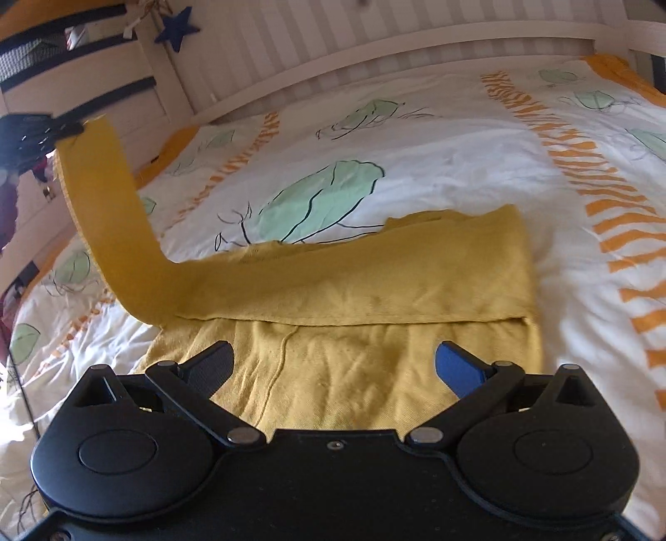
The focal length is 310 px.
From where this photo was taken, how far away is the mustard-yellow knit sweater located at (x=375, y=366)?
approx. 0.210 meters

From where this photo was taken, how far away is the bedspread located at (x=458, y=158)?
approx. 0.425 meters

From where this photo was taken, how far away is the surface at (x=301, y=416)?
approx. 0.196 meters

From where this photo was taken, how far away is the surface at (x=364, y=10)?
approx. 0.838 meters

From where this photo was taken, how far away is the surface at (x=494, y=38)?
approx. 0.741 meters

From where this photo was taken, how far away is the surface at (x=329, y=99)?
approx. 1.033 meters

